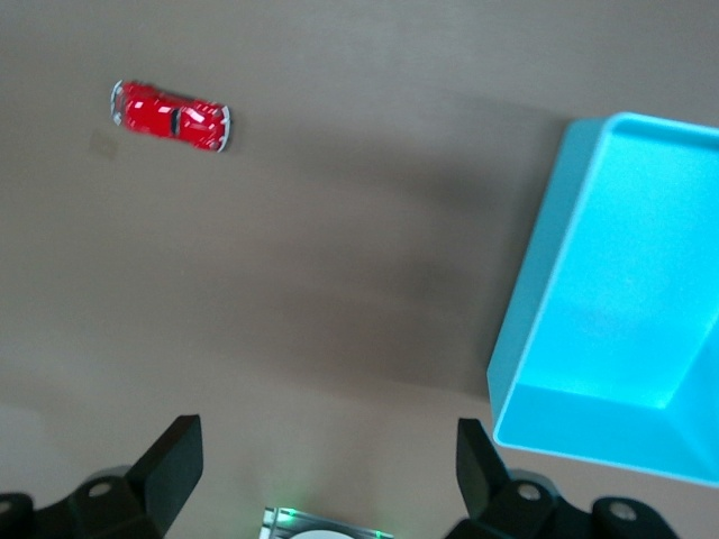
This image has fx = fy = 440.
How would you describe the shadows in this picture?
A broad, soft-edged shadow falls across the surface in the middle of the picture.

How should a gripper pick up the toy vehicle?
Gently, across its narrow sides

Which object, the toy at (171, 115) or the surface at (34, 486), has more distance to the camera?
The surface at (34, 486).

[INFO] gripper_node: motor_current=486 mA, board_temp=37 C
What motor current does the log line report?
The log line reports a motor current of 486 mA.

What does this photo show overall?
A plain grey-brown surface is seen from above, with a small red toy car at the upper left and an open, light blue bin at the right. Two black gripper fingers reach in from the bottom edge, with part of a device showing a green glow between them.

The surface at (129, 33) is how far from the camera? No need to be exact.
408 mm.

